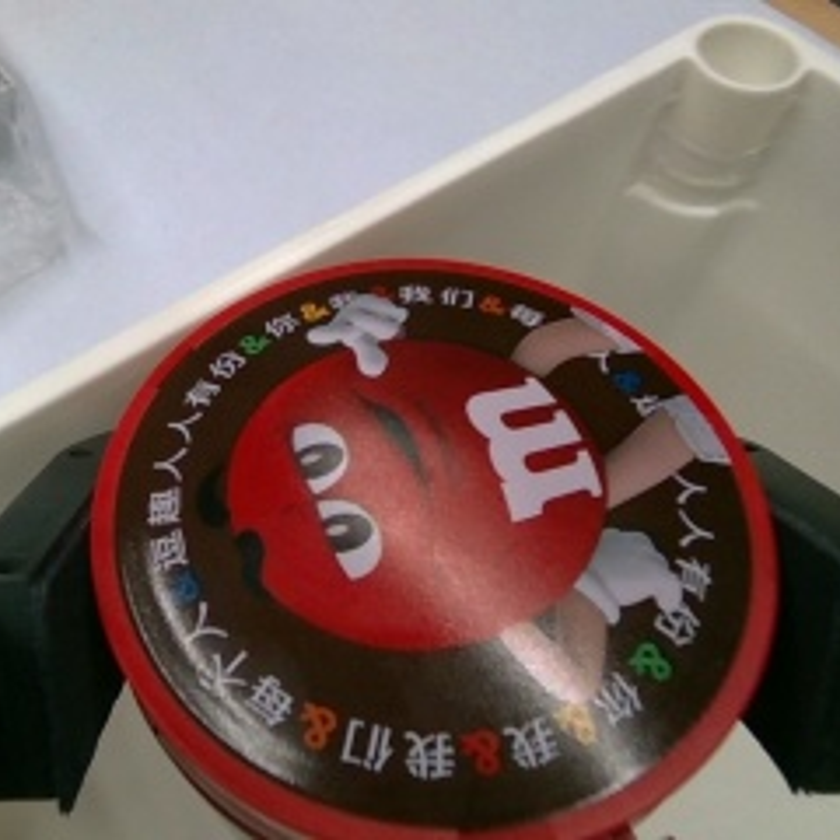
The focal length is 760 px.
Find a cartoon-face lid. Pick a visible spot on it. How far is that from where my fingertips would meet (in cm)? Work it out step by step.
Where the fingertips would meet: at (394, 464), depth ~ 11.2 cm
Cartoon-face lid: at (435, 547), depth ~ 5.9 cm
Ahead = object depth - fingertip depth = 5.9 - 11.2 = -5.3 cm
Right of the fingertips ~ -0.1 cm
Down from the fingertips ~ 0.3 cm
Total distance = sqrt(ahead**2 + right**2 + down**2) = sqrt((-5.3)**2 + (-0.1)**2 + 0.3**2) = 5.3 cm
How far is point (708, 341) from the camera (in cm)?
15.9
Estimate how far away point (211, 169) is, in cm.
22.4
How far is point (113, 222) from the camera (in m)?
0.214
